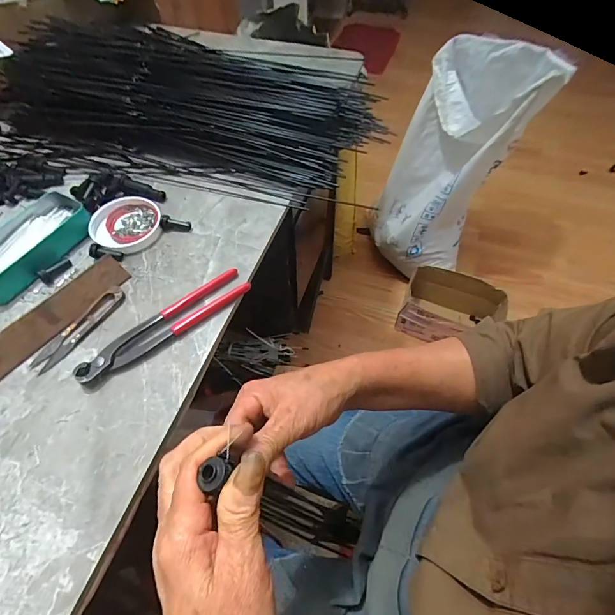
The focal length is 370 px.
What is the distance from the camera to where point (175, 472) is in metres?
0.23

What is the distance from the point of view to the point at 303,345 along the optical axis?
4.204 feet

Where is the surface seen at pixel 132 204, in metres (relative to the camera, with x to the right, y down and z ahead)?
(-0.243, -0.143, 0.513)

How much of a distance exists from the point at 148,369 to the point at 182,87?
45.6 cm

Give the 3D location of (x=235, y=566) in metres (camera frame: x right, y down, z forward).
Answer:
(-0.036, 0.132, 0.188)

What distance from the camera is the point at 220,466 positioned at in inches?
8.56

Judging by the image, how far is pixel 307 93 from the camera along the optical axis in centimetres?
54.2

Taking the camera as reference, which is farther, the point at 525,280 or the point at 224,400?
the point at 525,280

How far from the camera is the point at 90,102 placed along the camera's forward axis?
579 millimetres

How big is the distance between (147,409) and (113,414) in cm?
3.3

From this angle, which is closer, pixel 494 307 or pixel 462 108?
pixel 462 108

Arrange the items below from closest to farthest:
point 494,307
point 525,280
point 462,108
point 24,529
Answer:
point 24,529 → point 462,108 → point 494,307 → point 525,280

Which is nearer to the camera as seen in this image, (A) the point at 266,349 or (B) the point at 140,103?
(B) the point at 140,103

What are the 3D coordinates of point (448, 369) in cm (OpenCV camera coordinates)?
(13.1, 5.8, 34.3)

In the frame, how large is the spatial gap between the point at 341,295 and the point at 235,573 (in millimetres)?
1274

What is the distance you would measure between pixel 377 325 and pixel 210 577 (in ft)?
3.96

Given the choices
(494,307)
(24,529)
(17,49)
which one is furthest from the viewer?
(494,307)

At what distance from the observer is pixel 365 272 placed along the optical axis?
1.51m

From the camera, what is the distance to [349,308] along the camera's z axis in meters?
1.40

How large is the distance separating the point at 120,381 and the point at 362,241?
1.35 meters

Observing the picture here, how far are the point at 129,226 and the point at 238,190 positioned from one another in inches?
6.28

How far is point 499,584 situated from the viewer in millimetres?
226

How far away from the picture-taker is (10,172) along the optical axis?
1.830 ft
